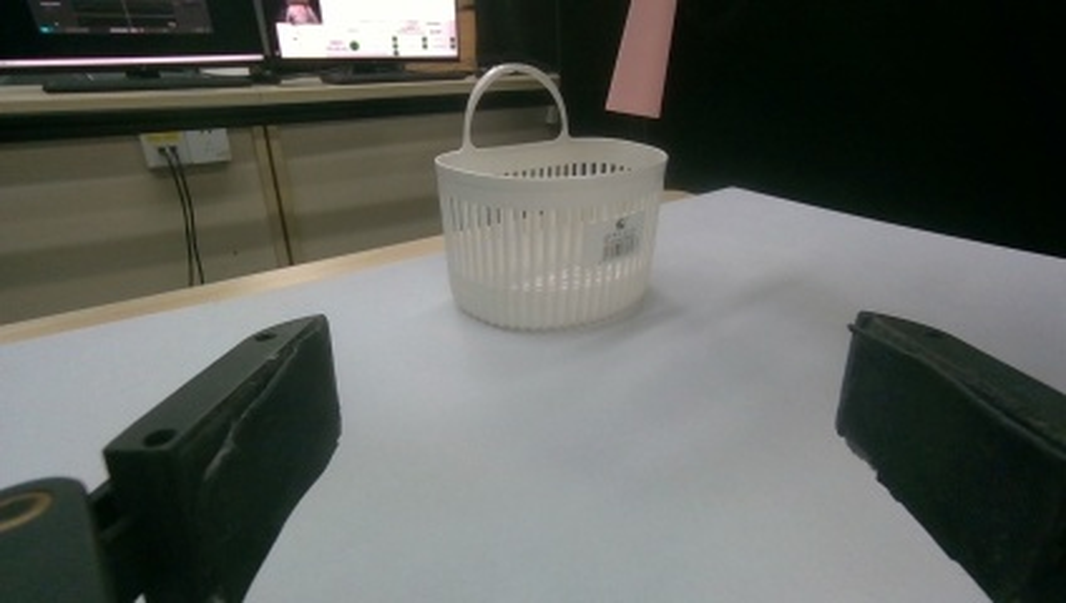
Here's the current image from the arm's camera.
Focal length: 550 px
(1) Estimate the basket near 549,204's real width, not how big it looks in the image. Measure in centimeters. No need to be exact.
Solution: 14 cm
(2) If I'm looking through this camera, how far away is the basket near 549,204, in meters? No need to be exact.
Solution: 0.31 m
